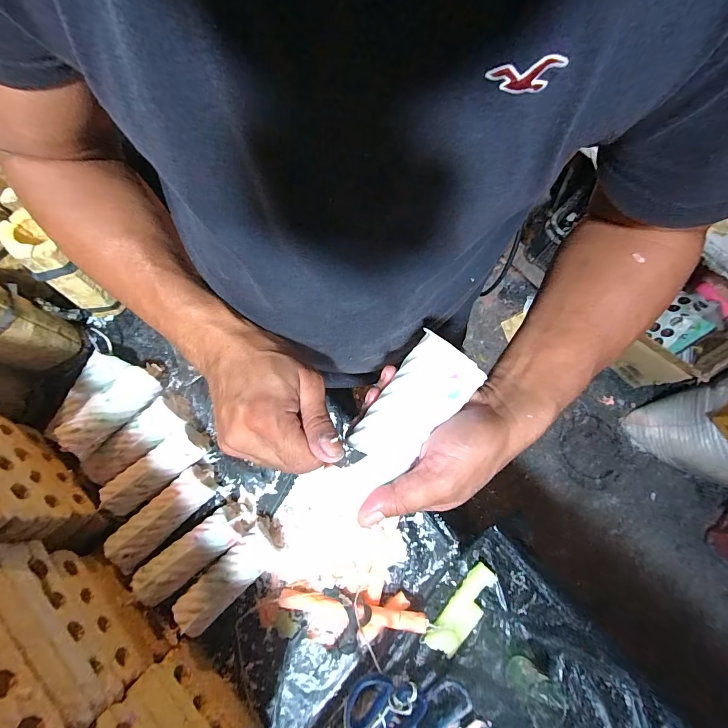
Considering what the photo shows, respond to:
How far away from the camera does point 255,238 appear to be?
21.3 cm

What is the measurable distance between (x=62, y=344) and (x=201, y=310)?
39.5 cm

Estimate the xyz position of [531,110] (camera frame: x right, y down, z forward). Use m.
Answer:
(0.070, -0.106, 0.145)

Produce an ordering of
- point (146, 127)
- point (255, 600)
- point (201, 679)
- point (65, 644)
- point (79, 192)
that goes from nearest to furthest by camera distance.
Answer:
point (146, 127) → point (79, 192) → point (65, 644) → point (201, 679) → point (255, 600)

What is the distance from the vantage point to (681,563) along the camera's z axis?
1215 millimetres

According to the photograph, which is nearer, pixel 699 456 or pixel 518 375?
pixel 518 375

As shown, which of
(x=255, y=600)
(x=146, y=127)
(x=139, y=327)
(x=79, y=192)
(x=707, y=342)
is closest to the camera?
(x=146, y=127)

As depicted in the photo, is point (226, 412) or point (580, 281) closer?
point (226, 412)

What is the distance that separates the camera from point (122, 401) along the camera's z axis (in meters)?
0.484

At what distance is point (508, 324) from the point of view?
1.361m

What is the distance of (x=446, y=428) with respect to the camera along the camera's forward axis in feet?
0.756

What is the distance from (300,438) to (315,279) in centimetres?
10.8

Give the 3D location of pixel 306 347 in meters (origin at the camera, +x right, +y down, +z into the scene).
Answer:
(-0.048, -0.014, 0.290)

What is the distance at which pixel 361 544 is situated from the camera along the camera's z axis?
0.475m

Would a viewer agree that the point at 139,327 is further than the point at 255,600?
Yes

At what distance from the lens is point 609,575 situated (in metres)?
1.166

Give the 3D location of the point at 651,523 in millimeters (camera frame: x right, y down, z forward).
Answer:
(1039, 577, 1245)

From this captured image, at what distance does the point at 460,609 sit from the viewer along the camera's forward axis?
0.471m

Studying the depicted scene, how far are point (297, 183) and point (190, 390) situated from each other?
1.499 feet

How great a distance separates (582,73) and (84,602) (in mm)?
582

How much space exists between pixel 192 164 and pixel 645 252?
31.5cm

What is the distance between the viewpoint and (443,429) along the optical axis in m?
0.231

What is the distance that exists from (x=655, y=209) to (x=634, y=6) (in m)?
0.133
